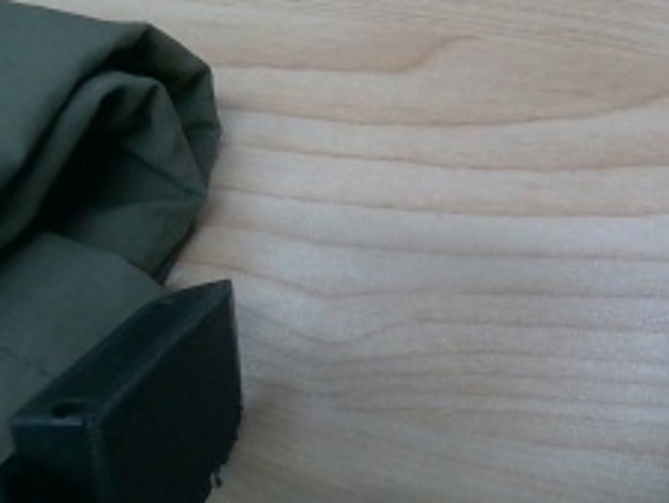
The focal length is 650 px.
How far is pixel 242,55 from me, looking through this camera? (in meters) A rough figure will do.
Relative to the camera, pixel 242,55 sits at a depth of 0.15 meters.
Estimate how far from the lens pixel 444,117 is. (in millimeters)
Relative to the camera, pixel 444,117 sits at a depth of 130 millimeters.
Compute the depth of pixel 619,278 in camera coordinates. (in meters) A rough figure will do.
Looking through the camera, pixel 619,278 is about 0.11 meters away.
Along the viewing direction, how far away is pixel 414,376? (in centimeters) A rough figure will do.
From the lens, pixel 414,376 is about 10 centimeters away.
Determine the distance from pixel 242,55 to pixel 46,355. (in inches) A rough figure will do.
The straight-line distance between pixel 242,55 and pixel 46,355 is 3 inches.
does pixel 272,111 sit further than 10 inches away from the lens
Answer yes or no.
No.
